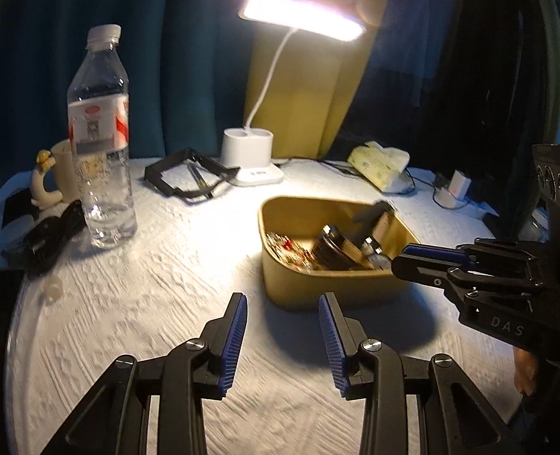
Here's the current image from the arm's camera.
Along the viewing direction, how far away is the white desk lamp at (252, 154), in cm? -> It's roughly 40.2 cm from the lens.
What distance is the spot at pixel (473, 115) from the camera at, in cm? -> Roughly 68.6 cm from the viewpoint.
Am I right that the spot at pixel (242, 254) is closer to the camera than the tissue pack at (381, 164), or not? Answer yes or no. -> yes
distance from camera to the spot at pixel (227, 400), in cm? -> 12.9 cm or so.
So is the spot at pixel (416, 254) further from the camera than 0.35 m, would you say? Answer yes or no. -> no
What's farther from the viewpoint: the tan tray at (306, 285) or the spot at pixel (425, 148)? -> The spot at pixel (425, 148) is further.
